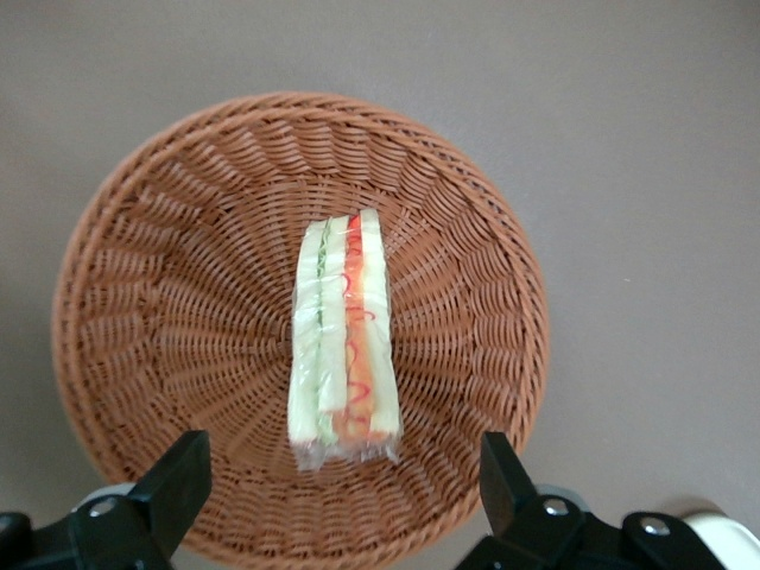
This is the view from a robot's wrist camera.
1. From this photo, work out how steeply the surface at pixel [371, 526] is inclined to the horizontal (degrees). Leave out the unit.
58
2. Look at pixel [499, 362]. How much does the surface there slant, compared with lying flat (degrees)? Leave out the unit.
65
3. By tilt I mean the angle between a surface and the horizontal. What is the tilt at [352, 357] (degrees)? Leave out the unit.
49
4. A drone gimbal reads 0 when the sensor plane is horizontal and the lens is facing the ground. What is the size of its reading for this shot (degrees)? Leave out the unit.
6
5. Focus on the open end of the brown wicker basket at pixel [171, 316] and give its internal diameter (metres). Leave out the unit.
0.272
